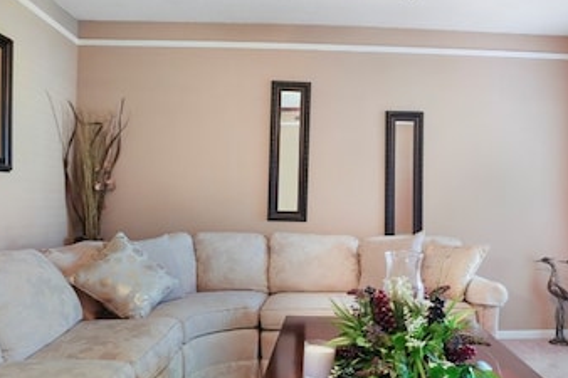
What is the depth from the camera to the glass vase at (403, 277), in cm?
173.2
